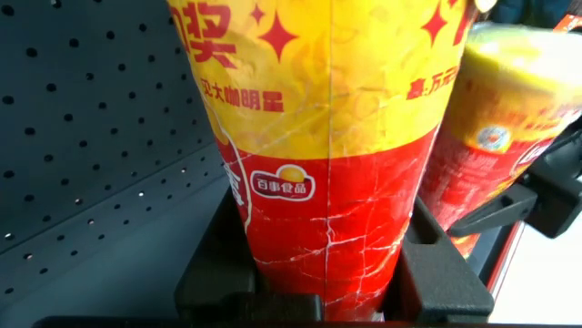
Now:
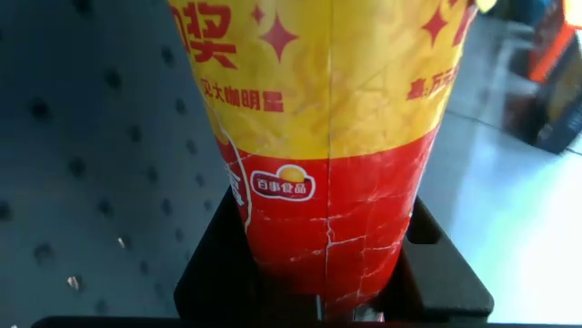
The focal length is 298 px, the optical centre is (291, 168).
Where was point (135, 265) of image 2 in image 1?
[190, 119]
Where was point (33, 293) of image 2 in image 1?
[152, 104]
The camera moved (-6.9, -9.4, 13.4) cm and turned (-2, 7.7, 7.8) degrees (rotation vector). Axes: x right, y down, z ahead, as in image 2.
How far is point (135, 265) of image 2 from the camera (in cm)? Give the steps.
Same point in image 1: (190, 119)
Lens distortion: small
With the camera's turn undone = (190, 119) rotated by (2, -7.7, -7.8) degrees = (135, 123)
Shift in y = 123 - 265 = -142 px
Pixels from centre = 123 - 168 = -45 px
Depth = (focal length * move down - pixels from centre * move ahead) / shift = (298 * (-9.4) - (-45) * 13.4) / (-142) = (-2801.2 - (-603)) / (-142) = -2198.2 / (-142) = 15.5 cm
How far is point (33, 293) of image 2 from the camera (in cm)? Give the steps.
Same point in image 1: (152, 104)
Lens distortion: small
With the camera's turn undone = (152, 104) rotated by (2, -7.7, -7.8) degrees = (89, 112)
Shift in y = 112 - 293 = -181 px
Pixels from centre = 112 - 168 = -56 px
Depth = (focal length * move down - pixels from centre * move ahead) / shift = (298 * (-9.4) - (-56) * 13.4) / (-181) = (-2801.2 - (-750.4)) / (-181) = -2050.8 / (-181) = 11.3 cm
